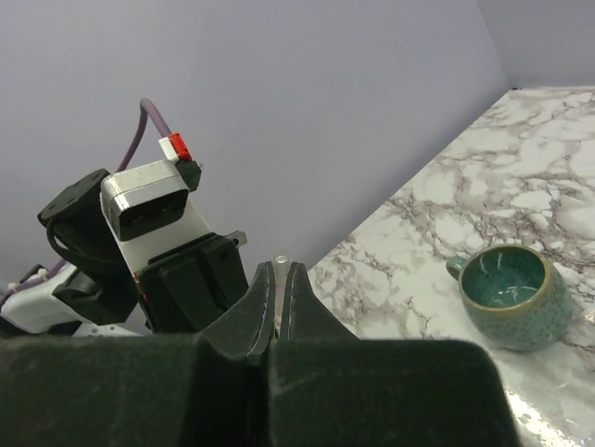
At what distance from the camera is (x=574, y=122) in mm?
601

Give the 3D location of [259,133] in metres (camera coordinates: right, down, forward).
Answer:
(-0.071, -0.167, 0.687)

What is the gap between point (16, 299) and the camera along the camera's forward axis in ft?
1.406

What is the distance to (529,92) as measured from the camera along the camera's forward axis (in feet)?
2.408

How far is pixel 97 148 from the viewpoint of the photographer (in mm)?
615

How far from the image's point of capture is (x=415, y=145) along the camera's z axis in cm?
79.3

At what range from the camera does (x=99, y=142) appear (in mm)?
612

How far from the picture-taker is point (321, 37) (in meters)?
0.660

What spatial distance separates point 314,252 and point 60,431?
2.567 ft

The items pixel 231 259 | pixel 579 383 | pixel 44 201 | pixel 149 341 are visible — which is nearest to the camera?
pixel 149 341

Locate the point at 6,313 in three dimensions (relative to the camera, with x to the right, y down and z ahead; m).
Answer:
(-0.352, 0.108, 0.438)

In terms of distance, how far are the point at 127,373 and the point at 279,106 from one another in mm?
688

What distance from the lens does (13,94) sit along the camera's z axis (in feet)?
1.818

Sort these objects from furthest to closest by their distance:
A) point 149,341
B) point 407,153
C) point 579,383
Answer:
point 407,153
point 579,383
point 149,341

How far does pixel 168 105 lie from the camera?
0.624m

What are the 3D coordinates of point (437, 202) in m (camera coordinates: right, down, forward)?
(0.260, -0.040, 0.675)

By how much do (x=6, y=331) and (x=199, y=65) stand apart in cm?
47.6

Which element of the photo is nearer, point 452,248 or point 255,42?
point 452,248

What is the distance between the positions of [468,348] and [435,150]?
84.1cm

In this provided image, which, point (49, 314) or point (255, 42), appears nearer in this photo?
point (49, 314)

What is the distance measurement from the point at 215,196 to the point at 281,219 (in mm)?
142

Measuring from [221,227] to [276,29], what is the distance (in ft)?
1.229

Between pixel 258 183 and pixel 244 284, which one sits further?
pixel 258 183
